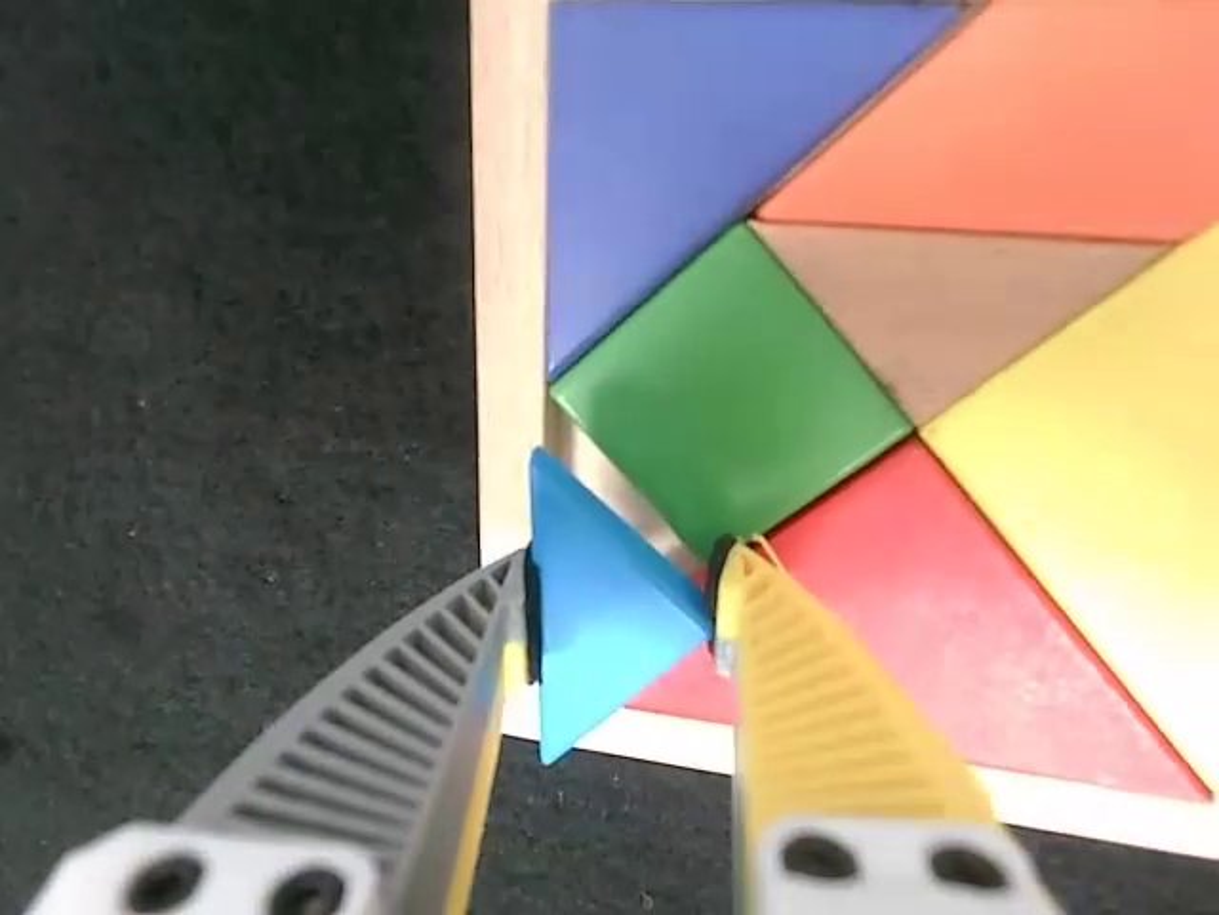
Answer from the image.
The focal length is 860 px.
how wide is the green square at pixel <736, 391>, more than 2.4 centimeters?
Yes.

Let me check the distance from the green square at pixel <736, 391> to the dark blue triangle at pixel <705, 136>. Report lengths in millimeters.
As the crow flies, the green square at pixel <736, 391> to the dark blue triangle at pixel <705, 136> is 33 millimeters.

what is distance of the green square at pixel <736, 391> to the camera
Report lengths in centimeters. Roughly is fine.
The distance between the lens and the green square at pixel <736, 391> is 12 centimeters.

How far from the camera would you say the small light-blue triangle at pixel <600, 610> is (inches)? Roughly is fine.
The camera sees the small light-blue triangle at pixel <600, 610> at a depth of 5 inches.

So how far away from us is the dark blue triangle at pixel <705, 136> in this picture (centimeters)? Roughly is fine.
The z-distance from the camera to the dark blue triangle at pixel <705, 136> is 11 centimeters.

